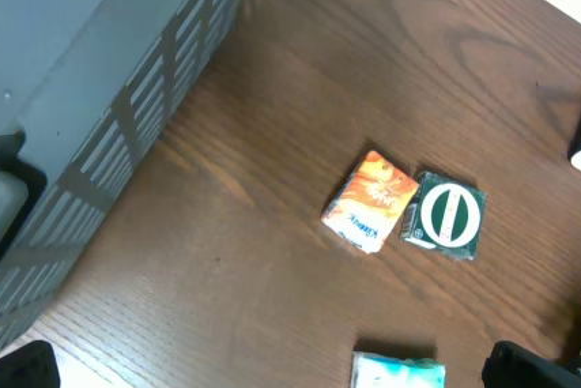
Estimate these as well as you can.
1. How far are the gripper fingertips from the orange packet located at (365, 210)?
11.3 in
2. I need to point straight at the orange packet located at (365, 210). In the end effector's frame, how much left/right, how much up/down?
right 3.2 in, then down 3.5 in
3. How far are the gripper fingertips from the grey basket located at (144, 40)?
5.7 in
